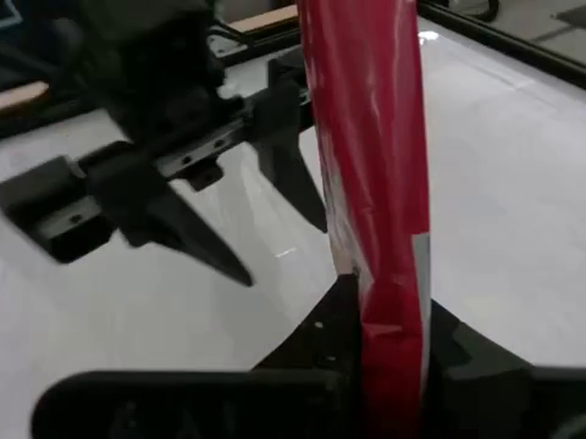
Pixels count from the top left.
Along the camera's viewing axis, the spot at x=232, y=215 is 14in out.
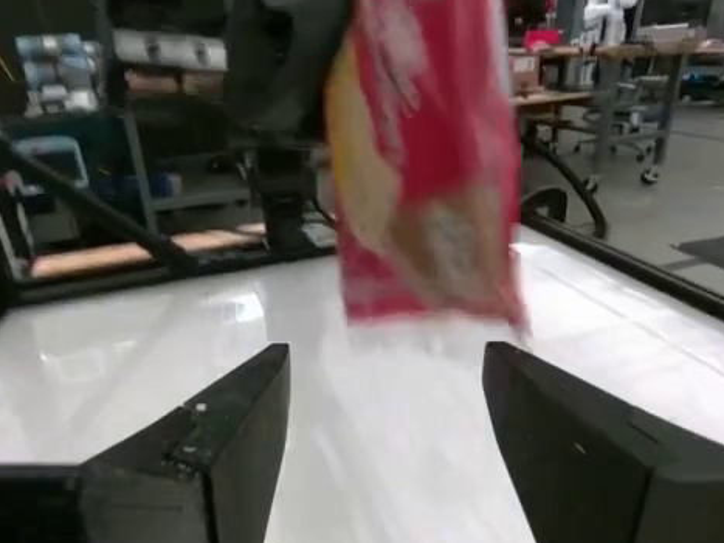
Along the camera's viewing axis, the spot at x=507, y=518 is 12in out.
